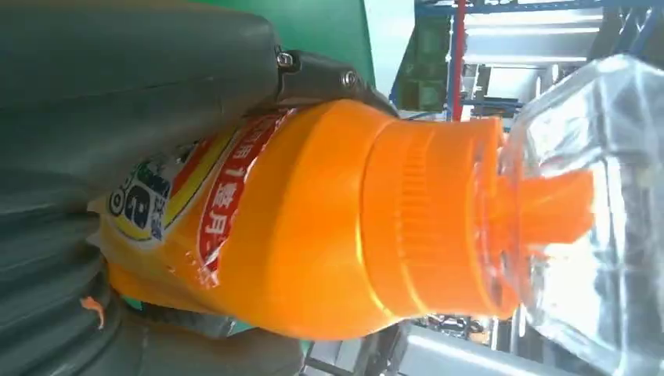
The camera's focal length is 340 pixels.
Input: the depth at the spot at (431, 70)? Roughly is fine.
Output: 2.6 metres
Input: Taking 1.8 metres as the threshold, is the spot at (446, 107) beyond it from the camera? True or false?
Output: true
